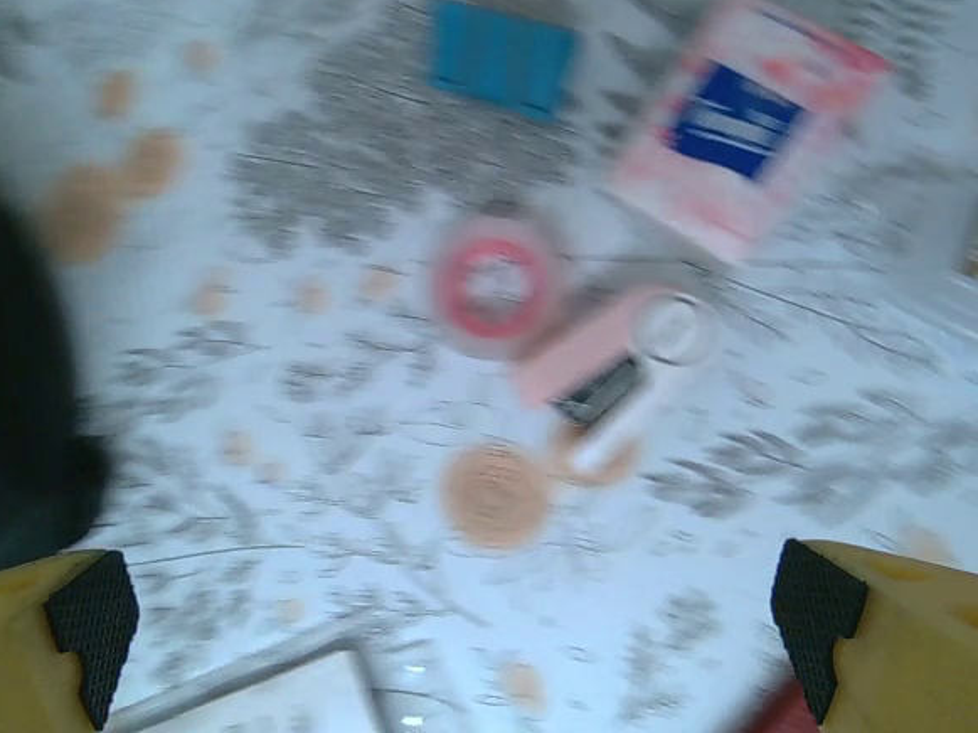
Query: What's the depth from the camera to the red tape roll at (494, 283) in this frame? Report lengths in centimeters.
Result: around 24.1 centimeters
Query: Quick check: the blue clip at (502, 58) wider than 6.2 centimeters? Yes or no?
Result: no
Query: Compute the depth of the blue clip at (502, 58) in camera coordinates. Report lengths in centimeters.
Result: around 23.0 centimeters
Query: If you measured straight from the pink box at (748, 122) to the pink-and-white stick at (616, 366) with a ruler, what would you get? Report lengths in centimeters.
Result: around 8.3 centimeters
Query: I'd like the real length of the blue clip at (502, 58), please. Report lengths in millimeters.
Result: around 51 millimeters
